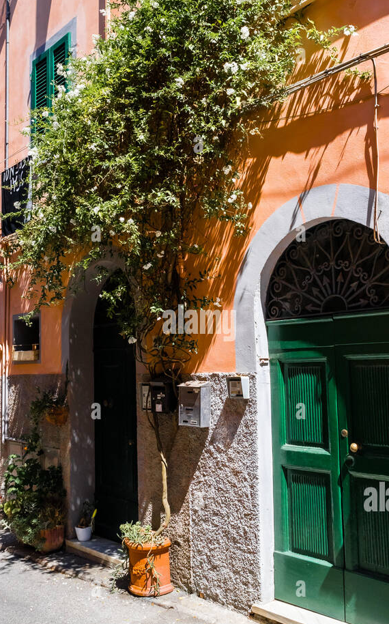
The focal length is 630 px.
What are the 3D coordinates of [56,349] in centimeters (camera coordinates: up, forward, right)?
(-48, 785, -172)

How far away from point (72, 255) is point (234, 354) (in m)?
2.87

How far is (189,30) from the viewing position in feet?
17.2

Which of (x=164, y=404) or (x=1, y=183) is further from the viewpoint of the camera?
(x=1, y=183)

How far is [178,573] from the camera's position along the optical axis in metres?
5.73

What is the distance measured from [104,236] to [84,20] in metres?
3.62

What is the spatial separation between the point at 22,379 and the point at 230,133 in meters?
4.68

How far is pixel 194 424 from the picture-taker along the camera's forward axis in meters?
5.53

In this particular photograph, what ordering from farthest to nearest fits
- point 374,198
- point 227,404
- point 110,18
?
point 110,18 → point 227,404 → point 374,198

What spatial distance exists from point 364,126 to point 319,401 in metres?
2.06

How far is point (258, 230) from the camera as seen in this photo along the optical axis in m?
5.33

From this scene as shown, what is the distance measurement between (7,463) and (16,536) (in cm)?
133

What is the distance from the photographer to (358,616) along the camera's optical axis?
4441mm

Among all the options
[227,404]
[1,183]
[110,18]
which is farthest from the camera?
[1,183]

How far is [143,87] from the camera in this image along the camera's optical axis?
5.47 m

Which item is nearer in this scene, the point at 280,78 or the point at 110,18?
the point at 280,78

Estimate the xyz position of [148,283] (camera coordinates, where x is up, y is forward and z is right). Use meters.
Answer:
(0.27, 6.17, -0.45)

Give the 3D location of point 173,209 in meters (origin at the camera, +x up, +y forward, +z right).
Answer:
(0.92, 5.75, -0.19)

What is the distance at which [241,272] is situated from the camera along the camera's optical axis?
5428 millimetres

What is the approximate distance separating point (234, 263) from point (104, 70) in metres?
2.04

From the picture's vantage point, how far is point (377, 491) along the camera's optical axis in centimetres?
442

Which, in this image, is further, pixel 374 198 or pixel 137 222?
pixel 137 222

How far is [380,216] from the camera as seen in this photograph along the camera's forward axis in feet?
14.4
